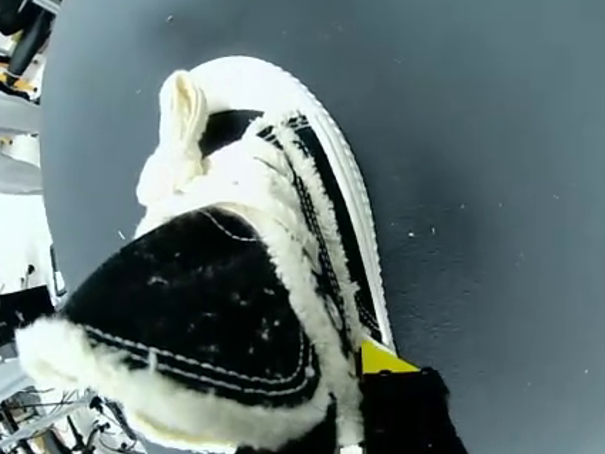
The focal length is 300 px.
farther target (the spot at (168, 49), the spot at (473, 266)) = spot at (168, 49)
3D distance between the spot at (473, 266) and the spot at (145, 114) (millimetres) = 251
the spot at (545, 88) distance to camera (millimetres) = 129
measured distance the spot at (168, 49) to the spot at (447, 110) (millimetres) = 214
